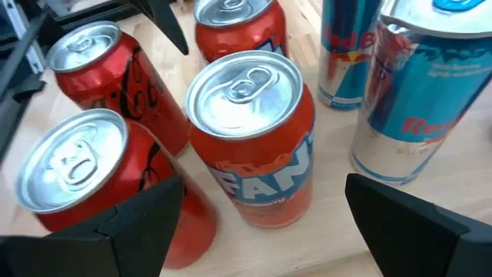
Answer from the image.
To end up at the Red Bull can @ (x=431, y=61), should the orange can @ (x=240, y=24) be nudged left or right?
right
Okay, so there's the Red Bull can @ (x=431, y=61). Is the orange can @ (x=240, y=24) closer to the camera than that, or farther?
farther
